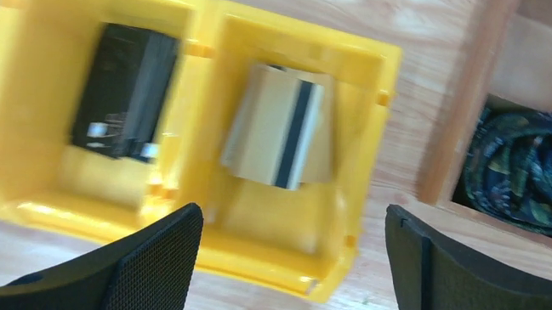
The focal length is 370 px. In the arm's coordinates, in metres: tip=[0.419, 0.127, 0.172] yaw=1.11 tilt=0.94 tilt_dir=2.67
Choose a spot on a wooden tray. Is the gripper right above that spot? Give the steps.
Wooden tray: pixel (550, 46)
Where the gripper would land: (298, 202)
Offset right in the picture: about 0.208 m
Offset up in the picture: about 0.129 m
Picture right, in the arm's axes = (cos(yaw), sin(yaw)) = (cos(1.11), sin(1.11)) = (0.445, 0.896)
Picture up, in the arm's axes = (-sin(yaw), cos(yaw)) = (-0.896, 0.445)
Move = offset right * picture right + offset up * picture up = 0.208 * (0.445, 0.896) + 0.129 * (-0.896, 0.445) = (-0.023, 0.244) m
Goal = tip + move = (0.419, 0.127) + (-0.023, 0.244) = (0.396, 0.371) m
Distance to move = sqrt((-0.023)^2 + 0.244^2) = 0.245 m
Lined up (within 0.02 m)? 0.245 >= 0.02, so no
